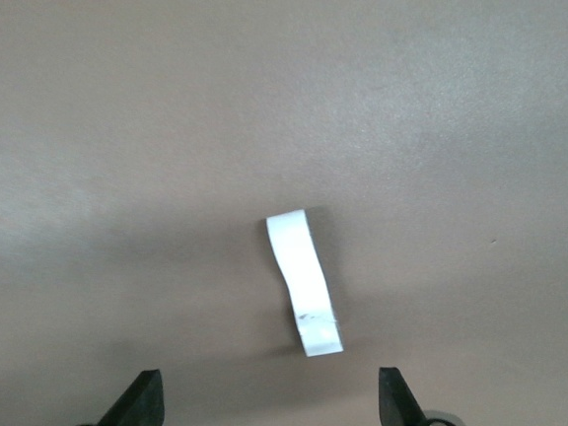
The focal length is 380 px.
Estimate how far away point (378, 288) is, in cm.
19.3
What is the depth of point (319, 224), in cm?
18.9
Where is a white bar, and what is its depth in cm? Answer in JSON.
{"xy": [304, 286], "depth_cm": 18.2}
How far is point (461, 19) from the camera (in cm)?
17.6
